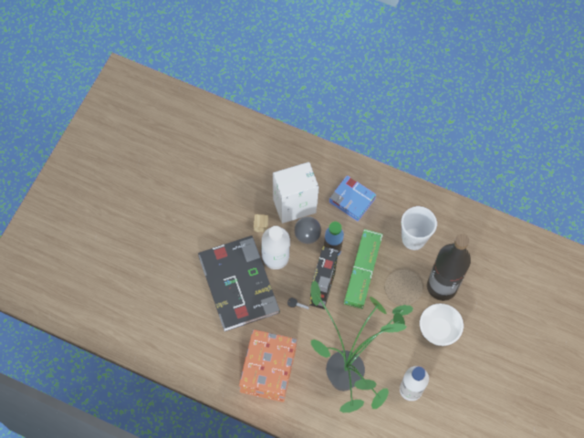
3D distance between the box at pixel [352, 198] and the cup at pixel [417, 227]: 0.2 m
depth to the spot at [463, 270]: 2.4 m
distance from camera to the box at pixel [352, 198]: 2.6 m
lens-to-spot at [406, 380] distance: 2.4 m
the cup at pixel [417, 227] observed depth: 2.6 m
depth to the bottle at pixel [449, 269]: 2.4 m
distance camera to the spot at [428, 307]: 2.5 m
